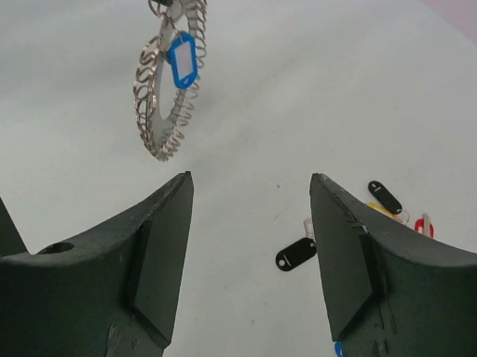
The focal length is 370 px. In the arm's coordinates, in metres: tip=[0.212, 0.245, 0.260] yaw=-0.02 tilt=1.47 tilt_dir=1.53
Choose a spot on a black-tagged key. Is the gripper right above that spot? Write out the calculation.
Black-tagged key: at (294, 256)
Going straight down, the gripper lands at: (219, 295)
Offset right in the image ≈ 0.077 m
Offset up in the image ≈ 0.040 m
Image right, in the arm's axes = (cos(yaw), sin(yaw)) = (cos(-0.02), sin(-0.02)) = (1.000, -0.020)
Image up, in the arm's axes = (-sin(yaw), cos(yaw)) = (0.020, 1.000)
Move = offset right * image right + offset up * image up = 0.077 * (1.000, -0.020) + 0.040 * (0.020, 1.000) = (0.078, 0.038) m
Goal = tip + move = (0.212, 0.245) + (0.078, 0.038) = (0.290, 0.283) m
Length of the move = sqrt(0.078^2 + 0.038^2) = 0.087 m
Lined up (within 0.02 m)? 0.087 >= 0.02, so no
